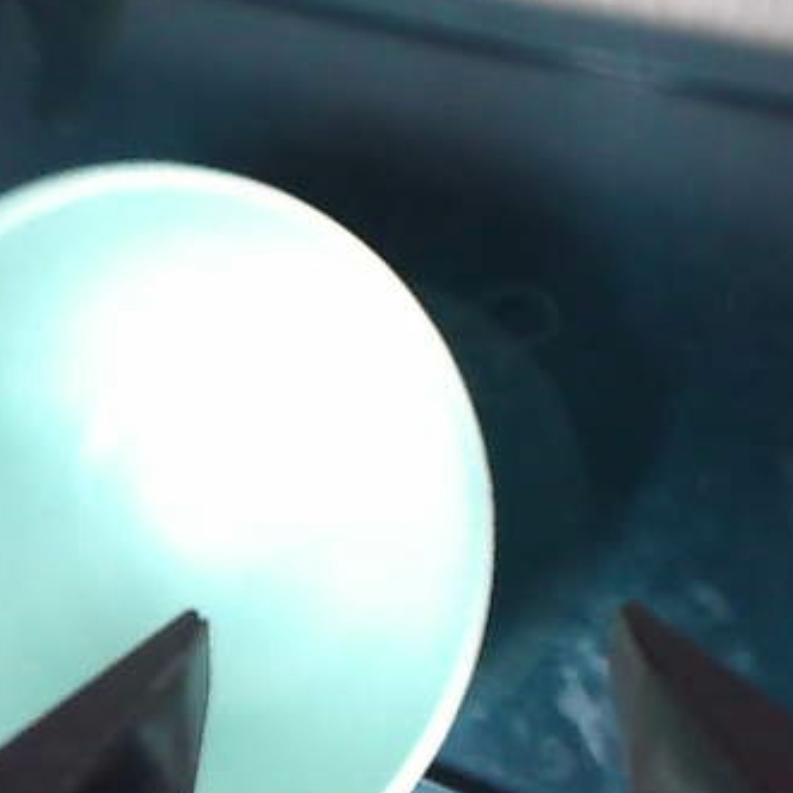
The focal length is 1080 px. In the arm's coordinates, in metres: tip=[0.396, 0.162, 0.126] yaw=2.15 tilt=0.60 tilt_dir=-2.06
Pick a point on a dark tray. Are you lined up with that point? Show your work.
Dark tray: pixel (760, 298)
Going straight down, the gripper lands at: (486, 625)
Offset right in the image ≈ 0.039 m
Offset up in the image ≈ 0.058 m
Image right, in the arm's axes = (cos(yaw), sin(yaw)) = (cos(2.15), sin(2.15)) = (-0.547, 0.837)
Image up, in the arm's axes = (-sin(yaw), cos(yaw)) = (-0.837, -0.547)
Move = offset right × image right + offset up × image up = 0.039 × (-0.547, 0.837) + 0.058 × (-0.837, -0.547) = (-0.070, 0.001) m
Target = tip + move = (0.396, 0.162) + (-0.070, 0.001) = (0.326, 0.163) m
Length of the move = √((-0.070)² + 0.001²) = 0.070 m
Lined up (within 0.02 m)? 0.070 ≥ 0.02, so no
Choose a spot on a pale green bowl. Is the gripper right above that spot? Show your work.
Pale green bowl: pixel (142, 394)
Going straight down, the gripper lands at: (486, 625)
Offset right in the image ≈ -0.083 m
Offset up in the image ≈ 0.041 m
Image right, in the arm's axes = (cos(yaw), sin(yaw)) = (cos(2.15), sin(2.15)) = (-0.547, 0.837)
Image up, in the arm's axes = (-sin(yaw), cos(yaw)) = (-0.837, -0.547)
Move = offset right × image right + offset up × image up = -0.083 × (-0.547, 0.837) + 0.041 × (-0.837, -0.547) = (0.011, -0.092) m
Target = tip + move = (0.396, 0.162) + (0.011, -0.092) = (0.407, 0.070) m
Length of the move = √(0.011² + (-0.092)²) = 0.093 m
Lined up (within 0.02 m)? 0.093 ≥ 0.02, so no
